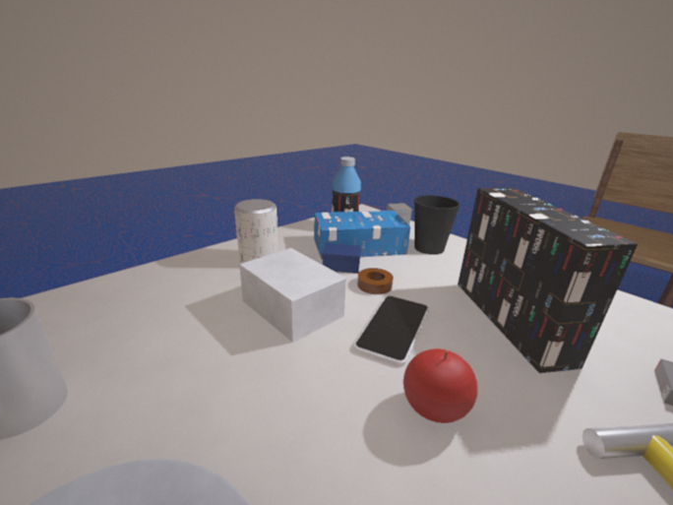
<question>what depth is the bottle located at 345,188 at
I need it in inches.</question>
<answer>31.1</answer>
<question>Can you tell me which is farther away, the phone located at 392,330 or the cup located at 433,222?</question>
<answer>cup</answer>
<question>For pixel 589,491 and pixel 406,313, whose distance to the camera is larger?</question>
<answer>pixel 406,313</answer>
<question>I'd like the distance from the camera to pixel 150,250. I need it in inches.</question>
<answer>92.9</answer>
